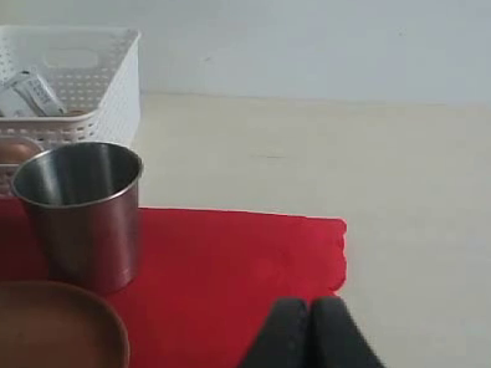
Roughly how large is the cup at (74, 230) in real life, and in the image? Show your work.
Real size ≈ 9.2 cm
Endpoints: (72, 282), (78, 143)
Size in pixels = √((78 − 72)² + (282 − 143)²) = 139 px
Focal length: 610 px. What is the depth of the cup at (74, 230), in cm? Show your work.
Distance from the camera = focal length × real size / size in pixels = 610 × 9.2 / 139 = 40.4 cm
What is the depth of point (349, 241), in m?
0.470
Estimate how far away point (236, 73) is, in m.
0.685
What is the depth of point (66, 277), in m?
0.385
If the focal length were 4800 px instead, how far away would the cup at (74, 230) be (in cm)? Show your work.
Distance from the camera = focal length × real size / size in pixels = 4800 × 9.2 / 139 = 317.7 cm
